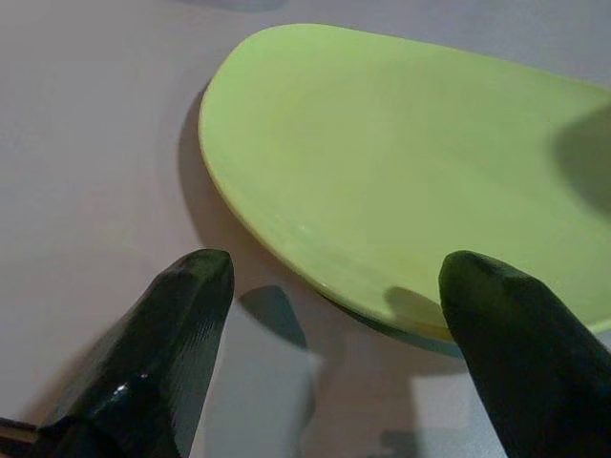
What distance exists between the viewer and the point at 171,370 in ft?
0.201

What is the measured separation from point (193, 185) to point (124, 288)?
51 millimetres

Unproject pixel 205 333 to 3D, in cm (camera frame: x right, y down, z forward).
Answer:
(-2.1, 2.1, 7.8)

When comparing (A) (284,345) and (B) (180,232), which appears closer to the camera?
(A) (284,345)

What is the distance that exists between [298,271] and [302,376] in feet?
0.098

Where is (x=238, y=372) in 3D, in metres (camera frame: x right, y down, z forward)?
(-0.020, 0.040, 0.107)

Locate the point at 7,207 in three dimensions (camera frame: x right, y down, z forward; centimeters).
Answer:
(-11.0, -0.7, 14.1)

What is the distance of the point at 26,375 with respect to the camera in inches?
4.01

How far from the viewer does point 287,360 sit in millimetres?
111

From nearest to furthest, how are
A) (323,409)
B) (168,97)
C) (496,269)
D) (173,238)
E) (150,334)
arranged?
(150,334) → (496,269) → (323,409) → (173,238) → (168,97)

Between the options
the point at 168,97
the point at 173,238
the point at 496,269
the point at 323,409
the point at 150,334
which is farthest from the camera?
the point at 168,97

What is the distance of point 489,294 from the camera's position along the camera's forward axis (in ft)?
0.262

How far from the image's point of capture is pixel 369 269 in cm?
12.6

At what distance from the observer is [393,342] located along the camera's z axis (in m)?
0.116

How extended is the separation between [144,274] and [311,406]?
67 millimetres

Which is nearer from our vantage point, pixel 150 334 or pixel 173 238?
pixel 150 334

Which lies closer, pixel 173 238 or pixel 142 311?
pixel 142 311

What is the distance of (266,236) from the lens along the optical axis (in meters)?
0.126

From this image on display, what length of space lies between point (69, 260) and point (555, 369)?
13.6 centimetres

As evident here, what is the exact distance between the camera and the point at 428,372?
11.2 cm

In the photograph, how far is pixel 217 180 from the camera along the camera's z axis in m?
0.145

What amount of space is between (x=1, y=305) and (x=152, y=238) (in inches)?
1.84
